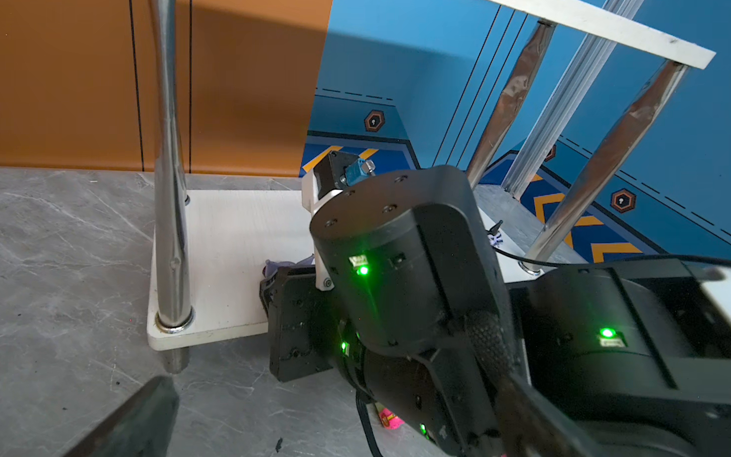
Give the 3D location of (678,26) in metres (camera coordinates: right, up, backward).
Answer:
(0.560, 0.343, -0.634)

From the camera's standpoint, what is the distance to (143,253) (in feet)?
1.29

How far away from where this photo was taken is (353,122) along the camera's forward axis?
641 millimetres

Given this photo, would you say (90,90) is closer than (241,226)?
No

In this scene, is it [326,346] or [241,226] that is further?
[241,226]

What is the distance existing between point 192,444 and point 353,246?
26.1 centimetres

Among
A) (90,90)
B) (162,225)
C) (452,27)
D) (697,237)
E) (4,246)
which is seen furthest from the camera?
(697,237)

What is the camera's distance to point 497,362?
136mm

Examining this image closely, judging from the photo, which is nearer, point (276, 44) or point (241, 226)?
point (241, 226)

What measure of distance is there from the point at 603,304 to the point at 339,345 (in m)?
0.13

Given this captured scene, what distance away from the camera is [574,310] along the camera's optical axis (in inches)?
6.16

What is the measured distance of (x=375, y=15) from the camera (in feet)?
1.74

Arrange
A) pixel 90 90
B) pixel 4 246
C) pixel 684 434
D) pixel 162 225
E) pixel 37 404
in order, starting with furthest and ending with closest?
pixel 90 90 > pixel 4 246 > pixel 37 404 > pixel 162 225 > pixel 684 434

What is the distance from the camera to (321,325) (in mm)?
226

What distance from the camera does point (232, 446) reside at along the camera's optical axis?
287mm

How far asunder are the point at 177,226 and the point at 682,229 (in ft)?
2.70

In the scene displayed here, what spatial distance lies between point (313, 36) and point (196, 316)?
0.43 metres

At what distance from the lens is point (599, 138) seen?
2.492 ft

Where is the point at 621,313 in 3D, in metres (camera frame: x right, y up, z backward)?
(0.103, -0.031, -0.149)

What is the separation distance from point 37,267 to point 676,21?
1.04m

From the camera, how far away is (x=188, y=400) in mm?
299

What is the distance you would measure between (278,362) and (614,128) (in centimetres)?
42.5

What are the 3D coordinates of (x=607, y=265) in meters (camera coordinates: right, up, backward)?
(0.112, -0.015, -0.170)
